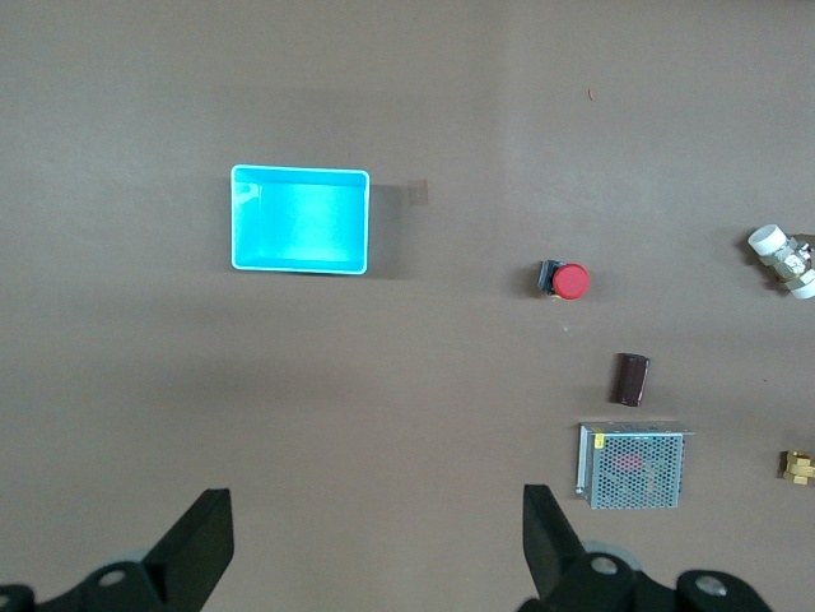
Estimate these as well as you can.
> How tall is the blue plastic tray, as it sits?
5.7 cm
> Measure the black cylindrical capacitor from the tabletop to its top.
2.7 cm
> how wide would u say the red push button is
3.8 cm
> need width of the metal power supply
12.3 cm
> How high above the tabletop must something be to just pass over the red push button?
7.6 cm
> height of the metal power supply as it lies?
3.6 cm
